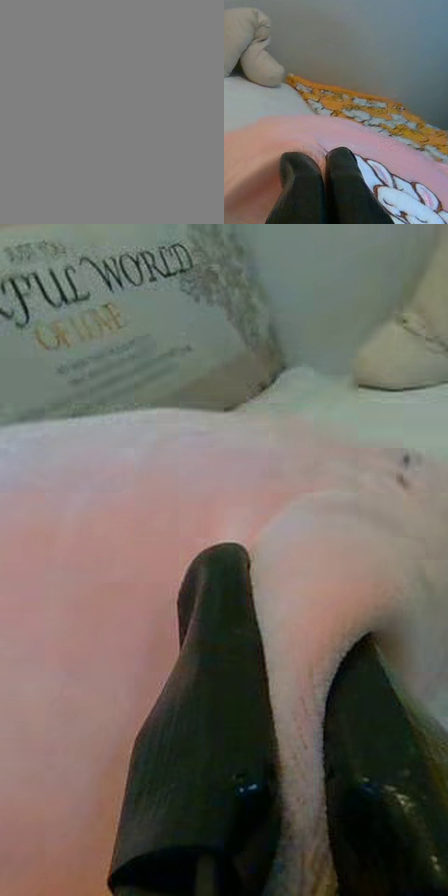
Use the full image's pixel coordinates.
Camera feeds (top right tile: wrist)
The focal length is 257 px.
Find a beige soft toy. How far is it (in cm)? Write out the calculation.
Pixel: (228, 44)
Edge pixels: (225, 77), (236, 8)
Apparent span = √((236 - 225)² + (77 - 8)²) = 70 px
Actual span ≈ 28.4 cm
Distance = focal length · actual span / apparent span = 257 · 28.4 / 70 = 104.3 cm
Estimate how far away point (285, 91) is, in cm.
116.7
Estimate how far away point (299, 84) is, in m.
1.27
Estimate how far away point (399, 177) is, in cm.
17.3
